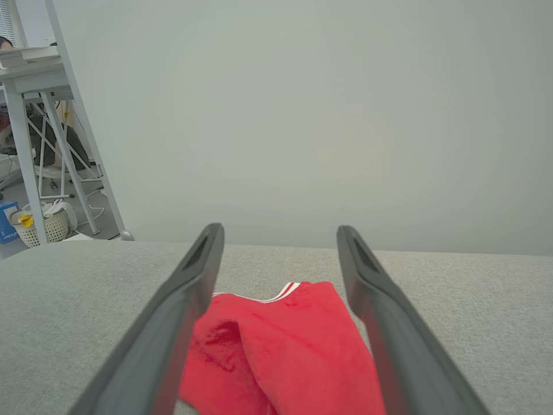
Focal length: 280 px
Please report the distance between the lens and the basket at x=56, y=226. (Unit: centimetres)
=> 121.9 centimeters
Please report the distance between the lens and pixel x=523, y=294. (Unit: centimetres)
=> 31.6 centimeters
Please report the distance between the lens and pixel x=281, y=109. (Unit: centimetres)
=> 55.2 centimeters
Please report the distance between the lens and pixel x=449, y=60. (Unit: centimetres)
=> 45.1 centimeters
Please report the distance between the lens and pixel x=135, y=291. (Unit: centimetres)
=> 35.0 centimeters
Please report the distance between the lens and pixel x=425, y=53. (Unit: centimetres)
=> 45.6 centimeters
Tell me how far it is between pixel x=425, y=53 and the basket at x=56, y=226. (Unit: centimetres)
=> 147.9 centimeters
What's the depth of pixel x=166, y=75 in this frame, in centimetres?
=> 58.5 centimeters
